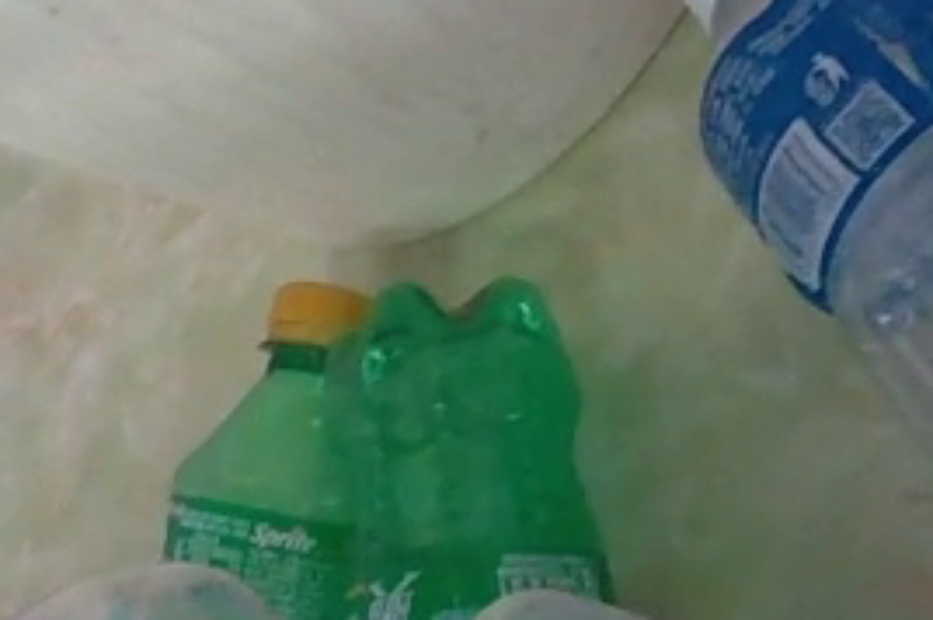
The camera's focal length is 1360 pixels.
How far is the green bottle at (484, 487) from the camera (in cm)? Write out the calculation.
Actual span ≈ 5.2 cm
Endpoints: (355, 497), (577, 480)
Span in pixels = √((577 − 355)² + (497 − 480)²) = 223 px
Distance = focal length × actual span ÷ span in pixels = 1360 × 5.2 ÷ 223 = 31.7 cm
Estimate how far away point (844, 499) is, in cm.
29.0
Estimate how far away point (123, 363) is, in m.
0.485
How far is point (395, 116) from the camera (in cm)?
32.2
